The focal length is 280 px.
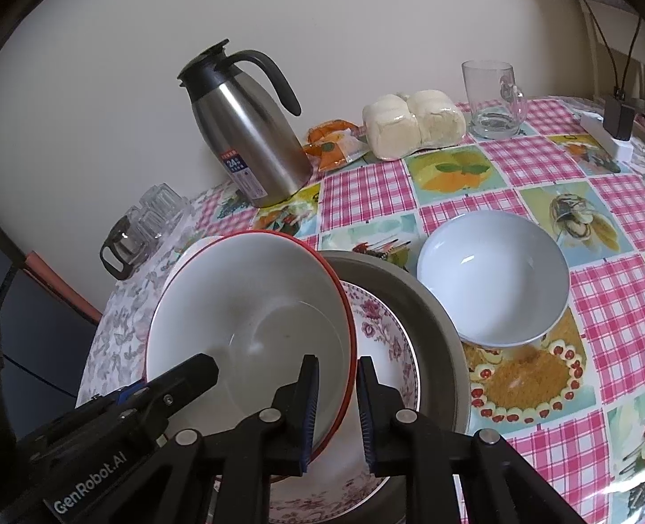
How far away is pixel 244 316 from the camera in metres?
0.16

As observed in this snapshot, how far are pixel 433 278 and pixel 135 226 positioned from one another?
0.60 meters

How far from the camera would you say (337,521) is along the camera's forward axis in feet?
0.32

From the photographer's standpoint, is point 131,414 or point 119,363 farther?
point 119,363

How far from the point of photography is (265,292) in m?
0.16

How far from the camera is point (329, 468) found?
13.6 centimetres

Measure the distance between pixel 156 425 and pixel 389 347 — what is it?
14.2 cm

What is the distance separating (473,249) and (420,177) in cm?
15.7

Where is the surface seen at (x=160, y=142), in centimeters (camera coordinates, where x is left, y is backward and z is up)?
(39.6, -54.4, 30.4)

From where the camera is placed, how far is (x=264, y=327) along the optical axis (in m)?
0.17

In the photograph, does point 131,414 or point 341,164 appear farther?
point 341,164

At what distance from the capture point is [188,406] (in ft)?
0.39

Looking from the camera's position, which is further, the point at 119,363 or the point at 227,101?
the point at 119,363

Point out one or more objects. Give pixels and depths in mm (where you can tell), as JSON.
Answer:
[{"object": "pale round bowl", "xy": [493, 280], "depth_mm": 191}, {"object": "steel thermos jug", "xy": [243, 124], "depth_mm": 343}, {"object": "floral plate", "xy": [381, 347], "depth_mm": 175}, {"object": "grey metal pan", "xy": [439, 329], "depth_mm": 144}, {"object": "glass mug", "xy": [493, 99]}]

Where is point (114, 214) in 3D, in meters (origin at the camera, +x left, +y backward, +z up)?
(0.680, -0.702, 0.175)

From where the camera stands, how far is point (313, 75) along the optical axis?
0.45 meters

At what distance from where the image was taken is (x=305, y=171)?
430 millimetres

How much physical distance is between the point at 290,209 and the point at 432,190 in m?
0.20
